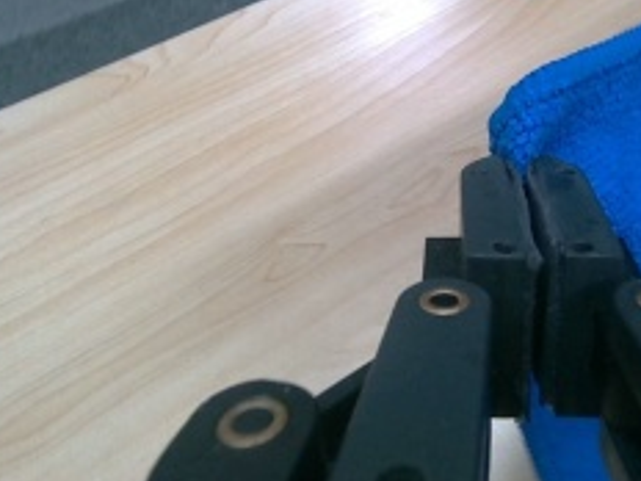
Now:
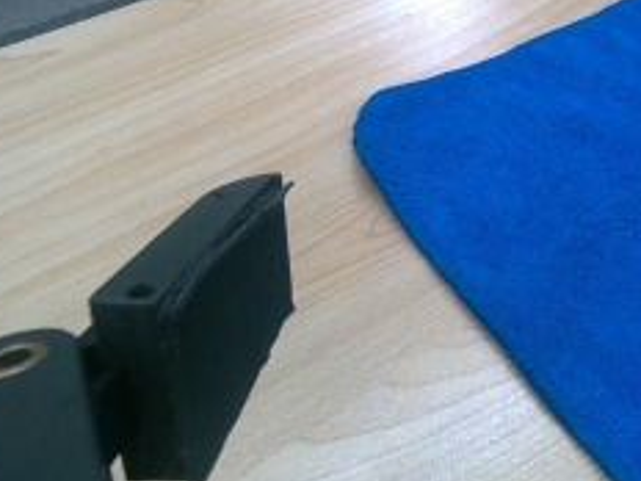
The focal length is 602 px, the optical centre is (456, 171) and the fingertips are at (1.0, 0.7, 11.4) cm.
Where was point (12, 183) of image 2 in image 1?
out of view
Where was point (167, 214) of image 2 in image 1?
[101, 272]
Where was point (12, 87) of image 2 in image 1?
out of view
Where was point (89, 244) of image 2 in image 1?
[37, 301]
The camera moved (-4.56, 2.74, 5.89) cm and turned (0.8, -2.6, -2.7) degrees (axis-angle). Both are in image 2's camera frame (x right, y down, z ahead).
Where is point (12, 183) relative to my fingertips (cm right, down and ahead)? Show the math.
In image 1: out of view, so can't triangulate
Depth by eye ~ 23.3 cm
Right of the camera ~ -17.4 cm
Down from the camera ~ 0.5 cm
From the fingertips = (right, down, depth) - fingertips = (-17.4, 0.5, 23.3) - (1.0, 0.7, 11.4) = (-18.4, -0.2, 11.9) cm
Is that point where the fingertips would close? no
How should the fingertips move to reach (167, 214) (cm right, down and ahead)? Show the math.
In image 1: (101, 272)
Lens distortion: small
Corrected for the turn = (101, 272) rotated by (-0.8, 2.6, 2.7) degrees = (132, 262)
Disparity in y = 262 - 214 = 48 px
Pixels from centre = 262 - 171 = 91 px
Depth = (focal length * move down - pixels from centre * move ahead) / disparity = (602 * 2.74 - 91 * 5.89) / 48 = (1649.48 - 535.99) / 48 = 1113.49 / 48 = 23.2 cm
Right of the camera = (x - centre x) * depth / focal length = (167 - 456) * 23.2 / 602 = -11.1 cm
Down from the camera = (y - centre y) * depth / focal length = (214 - 171) * 23.2 / 602 = 1.7 cm
From the fingertips = (right, down, depth) - fingertips = (-11.1, 1.7, 23.2) - (1.0, 0.7, 11.4) = (-12.1, 1.0, 11.8) cm
Is that point where the fingertips would close? no
